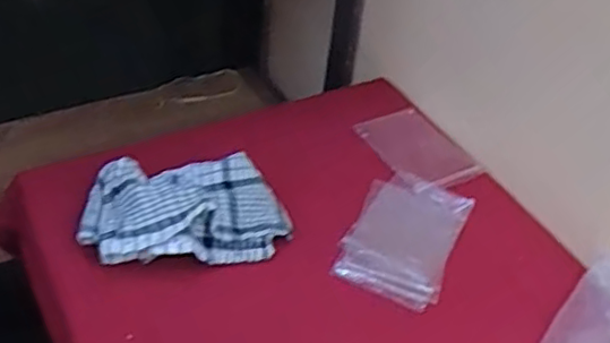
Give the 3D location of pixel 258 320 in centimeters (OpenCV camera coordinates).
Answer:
(-4.7, 15.1, 71.4)

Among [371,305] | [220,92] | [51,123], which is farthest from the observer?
[220,92]

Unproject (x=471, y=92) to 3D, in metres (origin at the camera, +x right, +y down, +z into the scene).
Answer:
(0.257, -0.123, 1.057)

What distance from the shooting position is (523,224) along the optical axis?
77.4cm

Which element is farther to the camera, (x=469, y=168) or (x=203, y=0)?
(x=203, y=0)

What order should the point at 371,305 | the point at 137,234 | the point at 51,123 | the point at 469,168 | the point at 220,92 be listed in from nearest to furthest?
the point at 137,234 < the point at 371,305 < the point at 469,168 < the point at 51,123 < the point at 220,92

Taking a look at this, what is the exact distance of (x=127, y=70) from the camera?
1.60 m

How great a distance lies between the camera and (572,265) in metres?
0.75

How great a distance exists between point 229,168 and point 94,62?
2.984ft

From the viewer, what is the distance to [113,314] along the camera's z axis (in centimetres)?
70.0

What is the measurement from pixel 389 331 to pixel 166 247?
0.25m

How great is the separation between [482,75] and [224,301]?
543 mm

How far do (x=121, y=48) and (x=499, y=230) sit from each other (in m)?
1.03

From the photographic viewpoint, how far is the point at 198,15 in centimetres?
149.3

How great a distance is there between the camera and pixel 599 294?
66.4cm

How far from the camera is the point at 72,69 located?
1.51m

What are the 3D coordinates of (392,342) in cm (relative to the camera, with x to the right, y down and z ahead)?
(9.2, 17.9, 73.8)

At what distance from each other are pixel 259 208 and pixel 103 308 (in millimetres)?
183

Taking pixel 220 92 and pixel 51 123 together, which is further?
pixel 220 92

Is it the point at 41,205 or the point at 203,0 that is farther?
the point at 203,0

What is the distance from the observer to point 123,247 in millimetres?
651

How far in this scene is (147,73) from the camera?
1.64 metres

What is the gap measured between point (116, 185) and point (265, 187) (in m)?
0.15
